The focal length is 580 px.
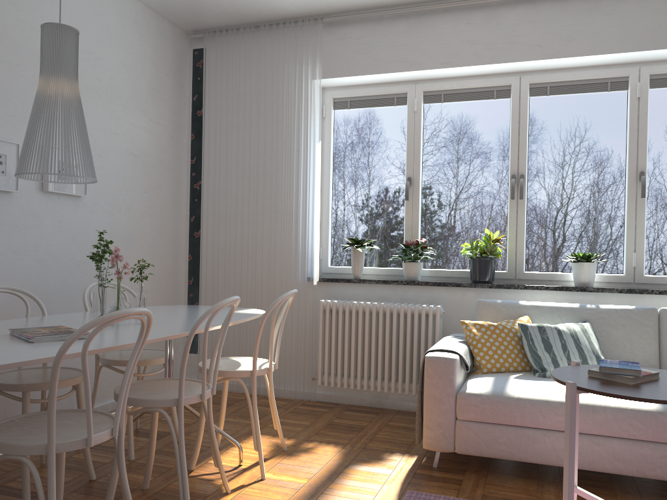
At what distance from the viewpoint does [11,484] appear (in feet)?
8.81

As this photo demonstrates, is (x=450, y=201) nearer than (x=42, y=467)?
No

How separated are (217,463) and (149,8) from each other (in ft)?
11.0

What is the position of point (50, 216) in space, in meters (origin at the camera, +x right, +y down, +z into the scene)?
(-1.69, -0.26, 3.46)

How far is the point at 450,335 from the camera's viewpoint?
377 centimetres

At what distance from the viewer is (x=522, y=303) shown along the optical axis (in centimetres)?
361

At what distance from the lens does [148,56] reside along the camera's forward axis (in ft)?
14.1

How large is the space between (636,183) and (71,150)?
3470 millimetres

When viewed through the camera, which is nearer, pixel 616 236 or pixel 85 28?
pixel 85 28

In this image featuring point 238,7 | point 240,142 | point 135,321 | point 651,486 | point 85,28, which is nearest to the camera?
point 135,321

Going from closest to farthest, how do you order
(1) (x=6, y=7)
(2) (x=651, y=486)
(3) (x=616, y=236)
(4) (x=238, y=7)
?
(2) (x=651, y=486), (1) (x=6, y=7), (3) (x=616, y=236), (4) (x=238, y=7)

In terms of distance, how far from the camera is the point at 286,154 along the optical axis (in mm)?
4393

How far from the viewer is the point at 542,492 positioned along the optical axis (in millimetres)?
2736

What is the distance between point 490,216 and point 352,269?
1.09m

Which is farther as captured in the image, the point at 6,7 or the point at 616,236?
the point at 616,236

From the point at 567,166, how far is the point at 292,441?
263 cm

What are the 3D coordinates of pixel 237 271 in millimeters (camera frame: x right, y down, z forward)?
(-755, 87, 4539)

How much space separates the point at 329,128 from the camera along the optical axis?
4601mm

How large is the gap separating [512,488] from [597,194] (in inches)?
86.2

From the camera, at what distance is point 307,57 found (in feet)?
14.3

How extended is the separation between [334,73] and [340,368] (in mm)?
2195

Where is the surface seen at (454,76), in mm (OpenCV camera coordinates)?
(895, -1354, 4256)

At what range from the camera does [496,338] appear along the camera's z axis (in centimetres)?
333
